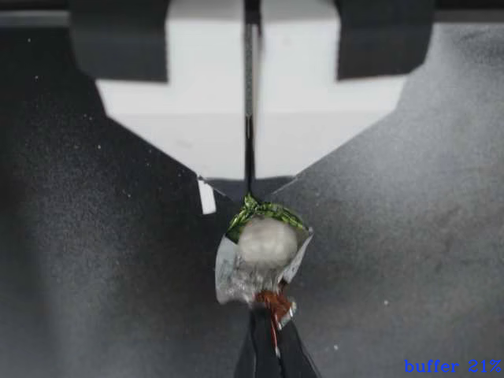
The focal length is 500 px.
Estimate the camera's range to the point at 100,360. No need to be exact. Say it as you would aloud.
thirty-nine centimetres

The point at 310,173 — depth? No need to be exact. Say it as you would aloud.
thirty-seven centimetres

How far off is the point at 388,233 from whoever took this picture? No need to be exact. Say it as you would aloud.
forty centimetres

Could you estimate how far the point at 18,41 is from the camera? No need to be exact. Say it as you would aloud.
thirty-one centimetres

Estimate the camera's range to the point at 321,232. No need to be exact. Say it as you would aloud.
thirty-eight centimetres

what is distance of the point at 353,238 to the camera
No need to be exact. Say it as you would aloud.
thirty-nine centimetres

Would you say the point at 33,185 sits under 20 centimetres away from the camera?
no

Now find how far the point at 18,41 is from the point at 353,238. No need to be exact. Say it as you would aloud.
twenty-seven centimetres

